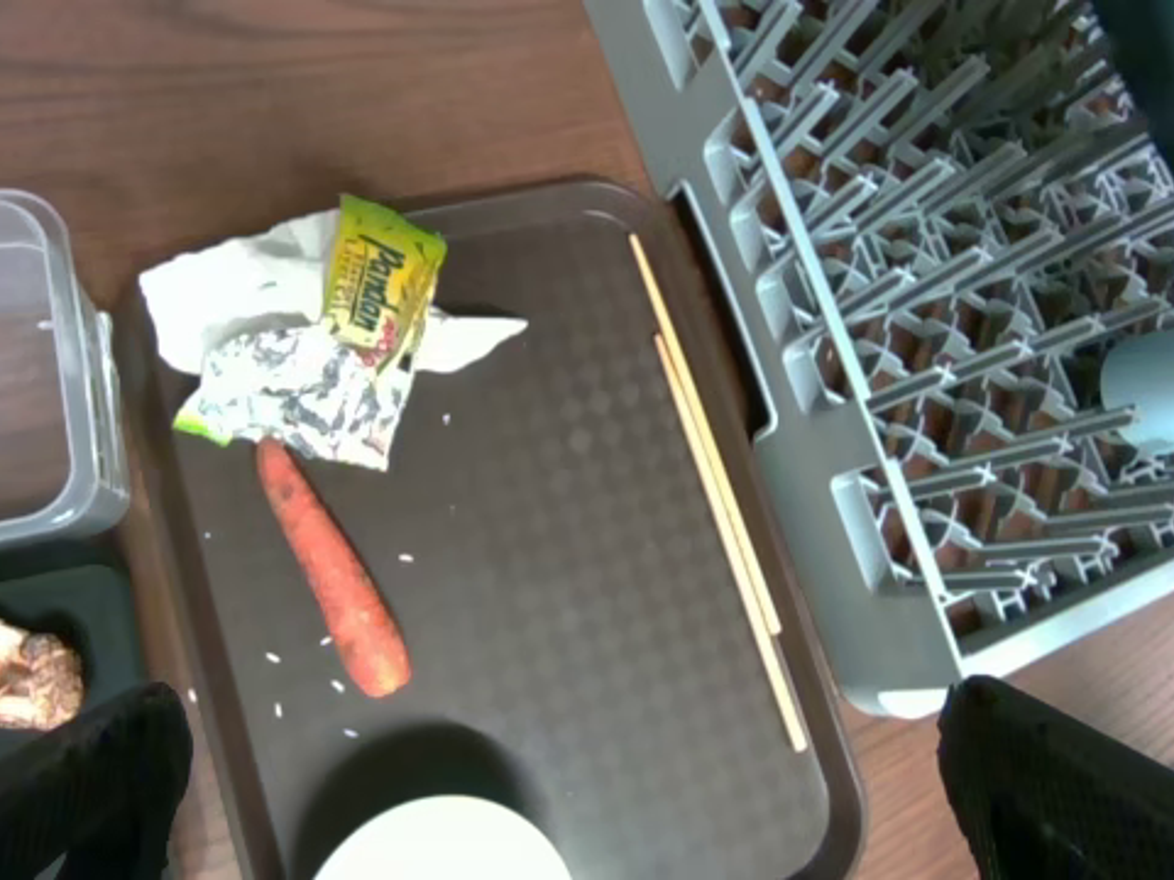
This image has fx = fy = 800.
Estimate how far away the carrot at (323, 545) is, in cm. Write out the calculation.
Physical span ~ 13.2 cm
Edges: (275, 440), (392, 693)
Span in pixels = sqrt((392 - 275)**2 + (693 - 440)**2) = 279 px
Distance = focal length * physical span / span in pixels = 800 * 13.2 / 279 = 37.8 cm
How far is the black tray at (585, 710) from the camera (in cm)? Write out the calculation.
Physical span ~ 29.6 cm
Edges: (197, 654), (764, 510)
Span in pixels = sqrt((764 - 197)**2 + (654 - 510)**2) = 585 px
Distance = focal length * physical span / span in pixels = 800 * 29.6 / 585 = 40.5 cm
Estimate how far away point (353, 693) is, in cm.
37.9
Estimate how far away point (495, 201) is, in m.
0.445
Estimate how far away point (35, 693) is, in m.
0.328
